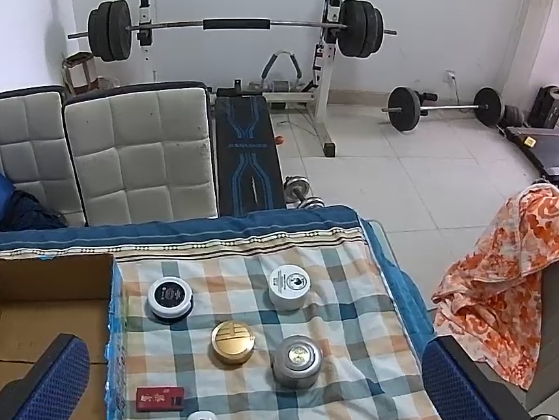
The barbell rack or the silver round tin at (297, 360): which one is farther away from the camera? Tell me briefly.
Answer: The barbell rack is further away.
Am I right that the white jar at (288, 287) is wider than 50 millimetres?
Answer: yes
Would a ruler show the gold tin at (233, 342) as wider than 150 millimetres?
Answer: no
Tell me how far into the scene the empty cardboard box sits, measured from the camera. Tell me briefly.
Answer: 618 millimetres or so.
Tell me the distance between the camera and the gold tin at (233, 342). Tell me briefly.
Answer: 617 millimetres, roughly.
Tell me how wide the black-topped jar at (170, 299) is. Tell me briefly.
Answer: The black-topped jar at (170, 299): about 80 millimetres.
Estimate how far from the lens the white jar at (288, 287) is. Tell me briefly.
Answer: It's roughly 684 millimetres from the lens.
